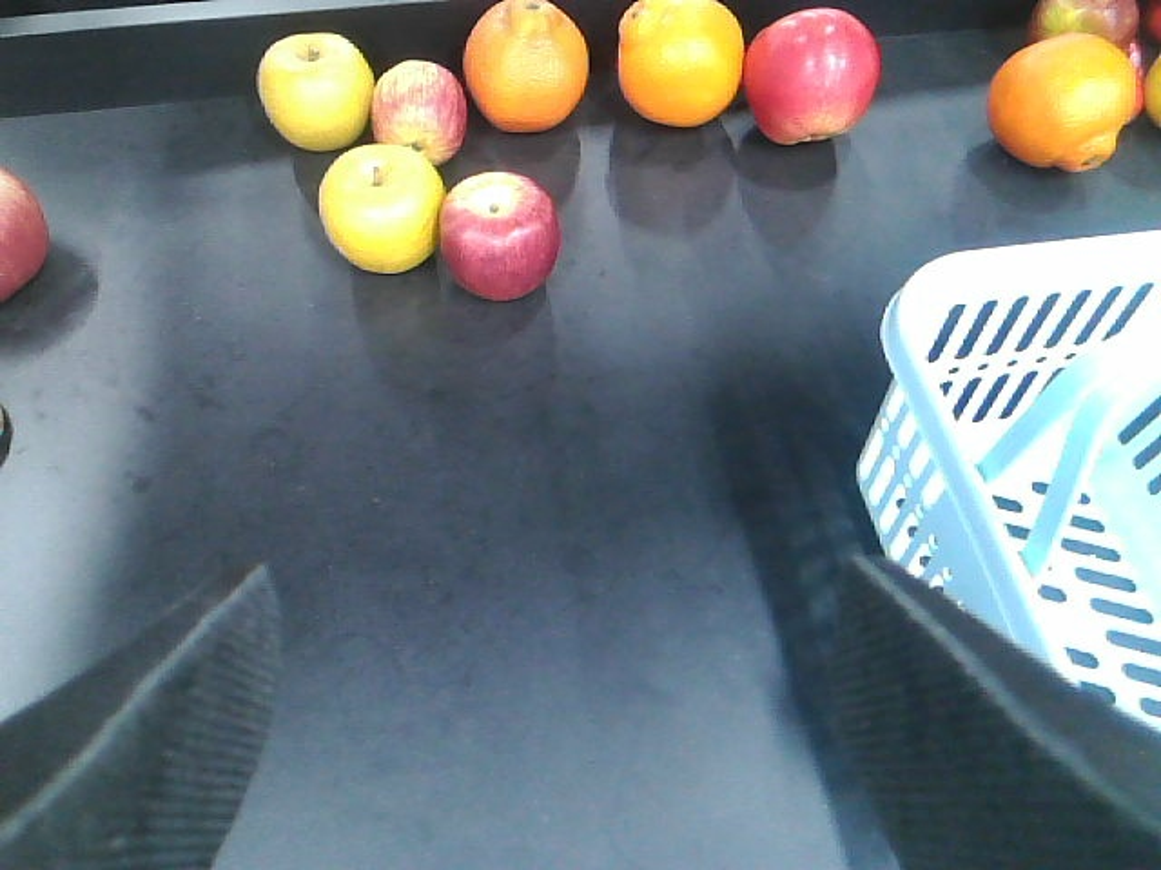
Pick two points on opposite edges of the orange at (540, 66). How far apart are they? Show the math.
Real size: about 8.9 cm
Endpoints: (465, 66), (588, 66)
Apparent size = 588 - 465 = 123 px
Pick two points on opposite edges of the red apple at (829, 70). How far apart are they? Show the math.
Real size: about 9.3 cm
Endpoints: (742, 85), (880, 63)
Apparent size = sqrt((880 - 742)^2 + (85 - 63)^2) = 140 px
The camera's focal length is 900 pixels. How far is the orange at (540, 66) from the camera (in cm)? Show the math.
Distance = focal length * real size / apparent size = 900 * 8.9 / 123 = 65.1 cm
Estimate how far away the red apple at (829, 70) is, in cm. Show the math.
Distance = focal length * real size / apparent size = 900 * 9.3 / 140 = 59.8 cm
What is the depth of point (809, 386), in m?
0.554
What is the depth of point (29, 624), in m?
0.464
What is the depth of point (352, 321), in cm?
58.1
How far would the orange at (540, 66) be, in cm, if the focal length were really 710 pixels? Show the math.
Distance = focal length * real size / apparent size = 710 * 8.9 / 123 = 51.4 cm
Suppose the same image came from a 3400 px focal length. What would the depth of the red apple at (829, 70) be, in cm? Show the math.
Distance = focal length * real size / apparent size = 3400 * 9.3 / 140 = 225.9 cm
